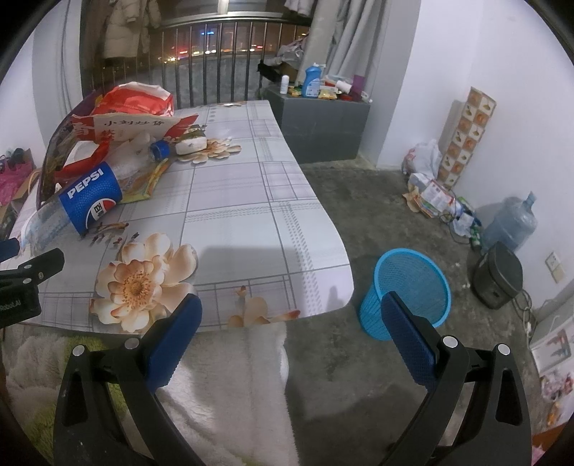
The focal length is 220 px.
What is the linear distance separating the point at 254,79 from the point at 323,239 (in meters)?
2.450

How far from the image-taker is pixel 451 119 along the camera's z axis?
1.113 m

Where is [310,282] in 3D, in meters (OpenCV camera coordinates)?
(0.014, 0.040, 0.186)

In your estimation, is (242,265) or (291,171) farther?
(291,171)

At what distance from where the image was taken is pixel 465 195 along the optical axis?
1208 millimetres

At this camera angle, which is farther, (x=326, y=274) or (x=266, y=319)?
(x=326, y=274)

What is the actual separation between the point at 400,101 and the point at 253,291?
135.7 cm

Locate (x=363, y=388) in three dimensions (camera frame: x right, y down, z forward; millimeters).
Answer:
(204, 448, 514)

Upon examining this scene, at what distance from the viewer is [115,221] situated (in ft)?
0.665

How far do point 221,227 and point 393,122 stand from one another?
4.314 ft

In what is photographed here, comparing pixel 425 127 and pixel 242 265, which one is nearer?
pixel 242 265

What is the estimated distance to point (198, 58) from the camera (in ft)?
5.096

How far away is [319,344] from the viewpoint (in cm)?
60.2

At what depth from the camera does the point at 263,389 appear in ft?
0.515

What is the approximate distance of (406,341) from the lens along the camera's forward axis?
75 mm

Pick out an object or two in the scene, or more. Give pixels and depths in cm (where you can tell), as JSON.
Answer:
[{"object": "red bag", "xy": [133, 104], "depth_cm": 23.2}, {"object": "Pepsi bottle", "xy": [86, 204]}, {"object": "grey cabinet", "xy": [323, 122], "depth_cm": 109.0}, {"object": "water jug", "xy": [509, 222]}, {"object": "black heater", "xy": [499, 276]}, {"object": "blue mesh bin", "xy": [409, 290]}]

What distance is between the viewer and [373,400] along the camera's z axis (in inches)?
19.16

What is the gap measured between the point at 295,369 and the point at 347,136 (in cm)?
123.3
